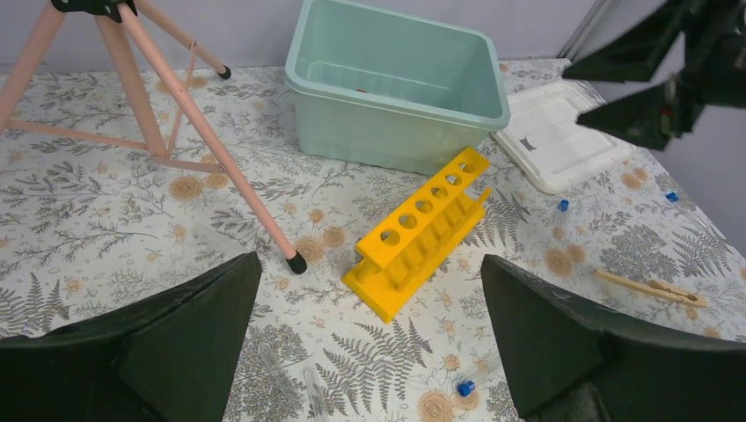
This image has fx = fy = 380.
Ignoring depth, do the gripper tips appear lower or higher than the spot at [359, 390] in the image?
Higher.
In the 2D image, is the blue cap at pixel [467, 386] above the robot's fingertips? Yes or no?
No.
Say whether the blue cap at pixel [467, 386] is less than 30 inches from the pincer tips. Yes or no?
Yes.
